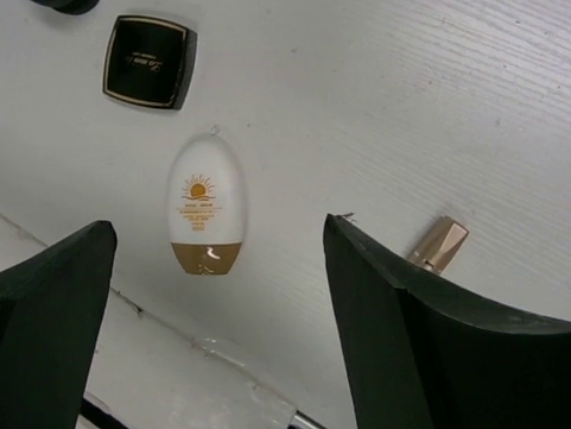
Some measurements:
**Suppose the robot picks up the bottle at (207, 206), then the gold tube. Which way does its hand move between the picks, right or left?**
right

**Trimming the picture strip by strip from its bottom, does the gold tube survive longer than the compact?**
no

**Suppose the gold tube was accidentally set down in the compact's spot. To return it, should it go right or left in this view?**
right

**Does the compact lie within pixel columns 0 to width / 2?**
yes

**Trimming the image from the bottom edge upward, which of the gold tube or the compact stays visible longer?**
the compact

